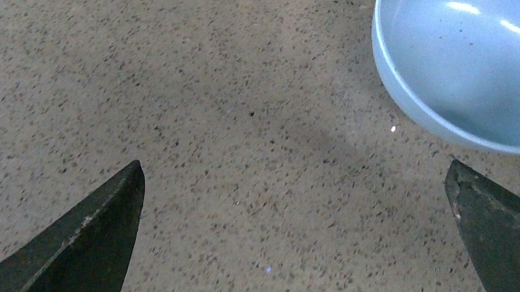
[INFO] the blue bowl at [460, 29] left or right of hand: right
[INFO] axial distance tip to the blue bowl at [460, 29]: 0.162 m
